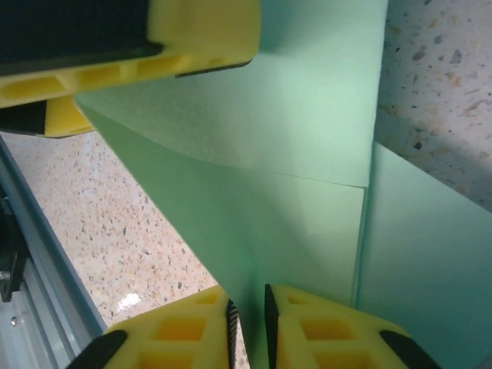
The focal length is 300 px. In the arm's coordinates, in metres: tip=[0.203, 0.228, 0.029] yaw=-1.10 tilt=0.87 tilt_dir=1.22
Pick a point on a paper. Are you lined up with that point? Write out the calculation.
Paper: pixel (426, 272)
Where the gripper would land if it went straight down: (251, 299)
Offset right in the image ≈ 0.045 m
Offset up in the image ≈ 0.010 m
Image right, in the arm's axes = (cos(yaw), sin(yaw)) = (cos(-1.10), sin(-1.10)) = (0.454, -0.891)
Image up, in the arm's axes = (-sin(yaw), cos(yaw)) = (0.891, 0.454)
Move = offset right × image right + offset up × image up = 0.045 × (0.454, -0.891) + 0.010 × (0.891, 0.454) = (0.029, -0.036) m
New position = tip + move = (0.203, 0.228) + (0.029, -0.036) = (0.232, 0.192) m
Distance to move = √(0.029² + (-0.036)²) = 0.046 m
Lined up (within 0.02 m)? 0.046 ≥ 0.02, so no
